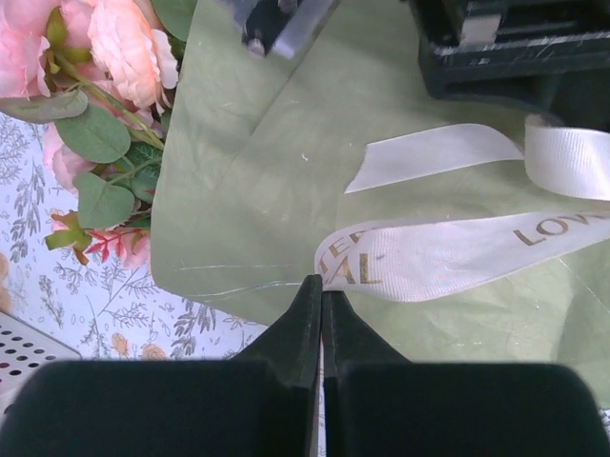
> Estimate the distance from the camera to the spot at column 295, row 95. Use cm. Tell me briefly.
Approximately 22.1cm.
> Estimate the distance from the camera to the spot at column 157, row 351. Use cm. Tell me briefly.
Approximately 36.8cm.
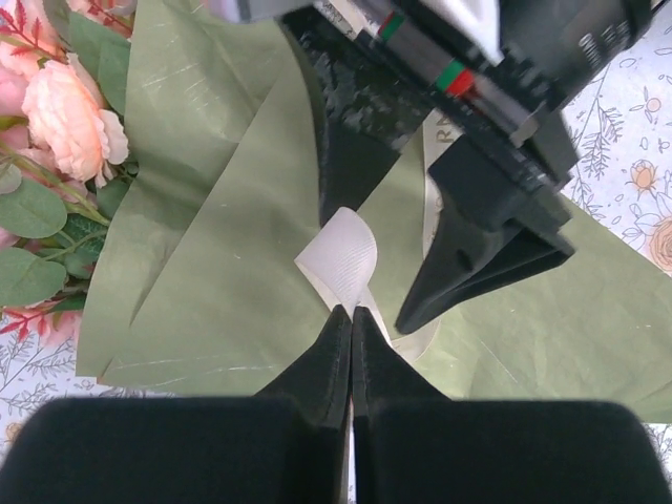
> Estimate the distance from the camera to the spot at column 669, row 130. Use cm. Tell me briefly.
Approximately 29.4cm.
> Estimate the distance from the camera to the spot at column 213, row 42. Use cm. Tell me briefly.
Approximately 26.5cm.
